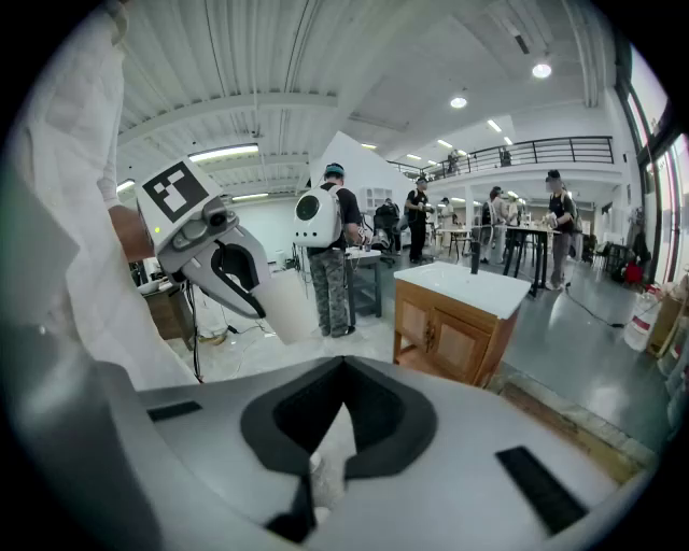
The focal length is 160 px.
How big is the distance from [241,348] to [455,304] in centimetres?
187.9

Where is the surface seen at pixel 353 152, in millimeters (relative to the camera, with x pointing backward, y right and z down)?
(-3353, 175, -2952)

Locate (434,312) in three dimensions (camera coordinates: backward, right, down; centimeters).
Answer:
(-68.0, 40.2, 17.2)

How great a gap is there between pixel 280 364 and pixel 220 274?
143.3cm

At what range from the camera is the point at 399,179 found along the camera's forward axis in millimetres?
4210

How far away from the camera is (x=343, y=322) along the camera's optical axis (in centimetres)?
150.9

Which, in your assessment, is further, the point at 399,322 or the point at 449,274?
the point at 399,322

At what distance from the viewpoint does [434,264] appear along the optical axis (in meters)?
0.988

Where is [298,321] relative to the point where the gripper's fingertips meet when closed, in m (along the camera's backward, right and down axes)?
(-0.081, -0.051, 0.003)

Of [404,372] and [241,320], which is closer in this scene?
[404,372]

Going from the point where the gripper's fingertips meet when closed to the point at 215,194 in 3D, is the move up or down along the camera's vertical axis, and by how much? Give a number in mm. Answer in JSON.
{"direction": "up", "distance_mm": 142}

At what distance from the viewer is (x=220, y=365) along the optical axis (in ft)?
3.911

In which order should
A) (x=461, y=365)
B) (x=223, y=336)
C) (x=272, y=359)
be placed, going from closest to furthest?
(x=461, y=365), (x=272, y=359), (x=223, y=336)

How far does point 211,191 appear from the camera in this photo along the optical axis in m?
0.135

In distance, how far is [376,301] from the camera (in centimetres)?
178.8

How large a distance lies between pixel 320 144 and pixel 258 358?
3.313m

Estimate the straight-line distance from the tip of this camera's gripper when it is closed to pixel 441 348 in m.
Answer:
0.769

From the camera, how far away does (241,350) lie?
1416mm

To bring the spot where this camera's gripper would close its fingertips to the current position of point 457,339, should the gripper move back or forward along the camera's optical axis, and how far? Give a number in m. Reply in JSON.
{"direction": "forward", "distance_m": 0.468}

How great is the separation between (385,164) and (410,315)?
459.5cm

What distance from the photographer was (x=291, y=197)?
454.7 cm

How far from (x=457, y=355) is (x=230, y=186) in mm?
5789

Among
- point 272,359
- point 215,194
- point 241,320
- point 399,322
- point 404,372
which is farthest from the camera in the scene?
point 241,320

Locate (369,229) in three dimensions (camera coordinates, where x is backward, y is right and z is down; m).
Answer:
(-3.142, 0.466, -0.903)

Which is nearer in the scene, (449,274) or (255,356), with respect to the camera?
(449,274)

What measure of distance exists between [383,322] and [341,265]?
853 millimetres

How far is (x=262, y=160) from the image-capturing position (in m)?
2.596
